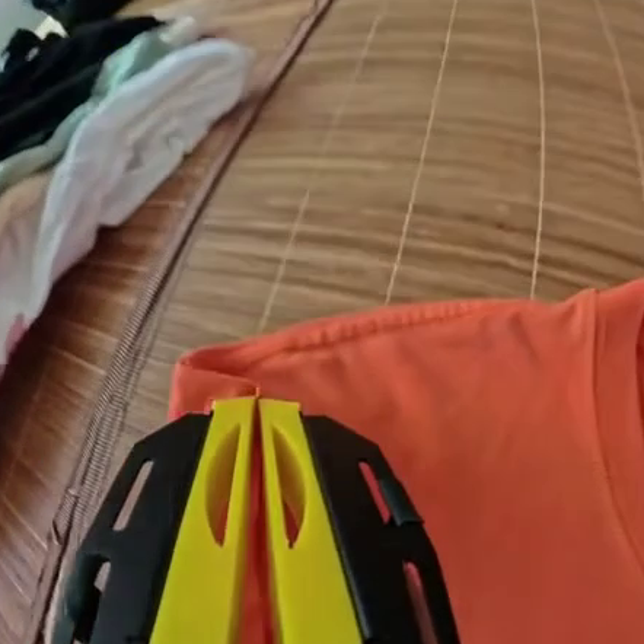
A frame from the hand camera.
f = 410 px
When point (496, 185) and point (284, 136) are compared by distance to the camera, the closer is point (496, 185).
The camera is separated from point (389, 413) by 184 millimetres.
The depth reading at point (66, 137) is 268 millimetres.
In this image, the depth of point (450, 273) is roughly 208 millimetres.
